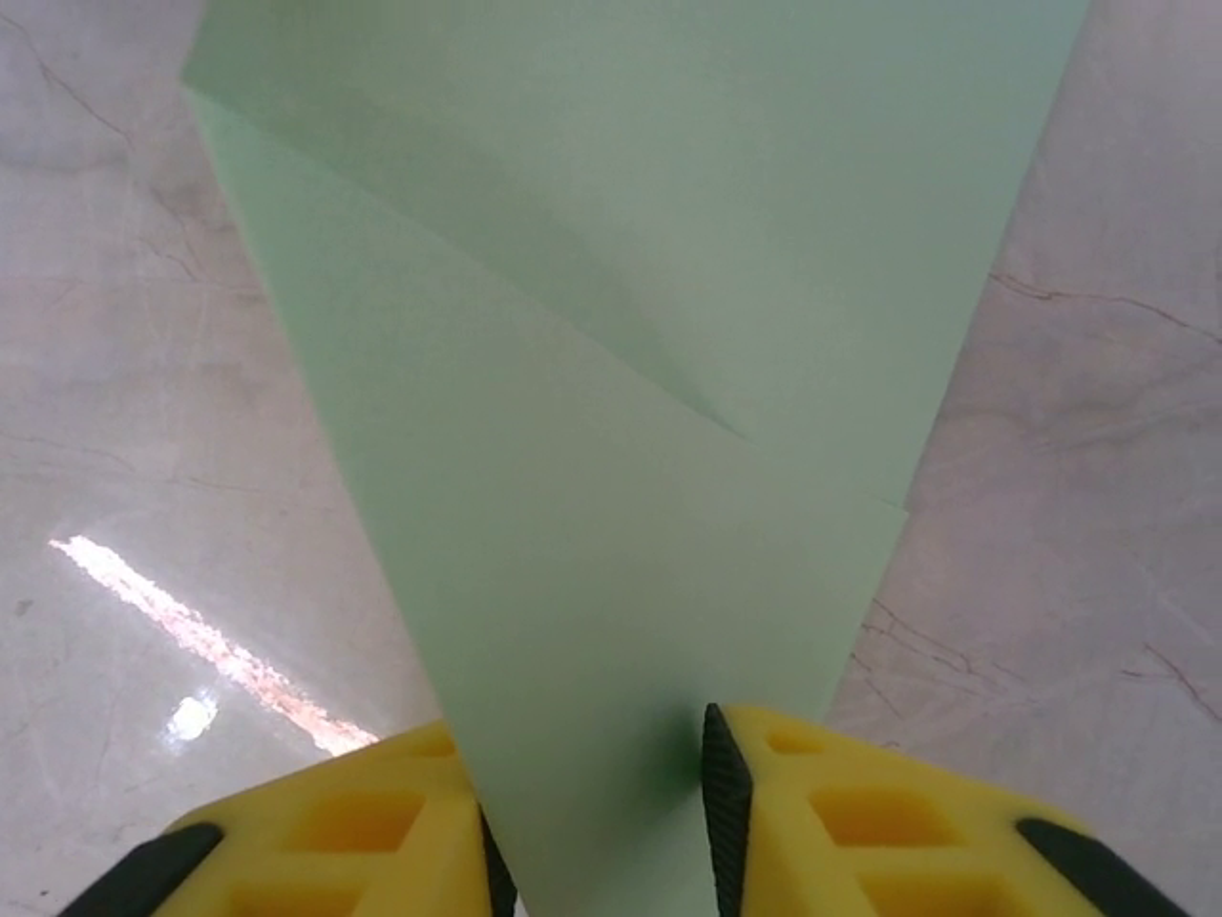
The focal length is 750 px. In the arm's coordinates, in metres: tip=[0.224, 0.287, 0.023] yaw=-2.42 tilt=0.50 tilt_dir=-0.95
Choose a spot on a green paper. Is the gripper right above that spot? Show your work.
Green paper: pixel (604, 564)
Spot straight below the gripper: (613, 744)
Error right in the image ≈ 0.000 m
Error up in the image ≈ 0.021 m
Image right, in the arm's axes = (cos(yaw), sin(yaw)) = (cos(-2.42), sin(-2.42)) = (-0.751, -0.661)
Image up, in the arm's axes = (-sin(yaw), cos(yaw)) = (0.661, -0.751)
Move = error right * image right + error up * image up = 0.000 * (-0.751, -0.661) + 0.021 * (0.661, -0.751) = (0.014, -0.016) m
New position = tip + move = (0.224, 0.287) + (0.014, -0.016) = (0.238, 0.271) m
Distance to move = sqrt(0.014^2 + (-0.016)^2) = 0.021 m
Lined up (within 0.02 m)? 0.021 >= 0.02, so no
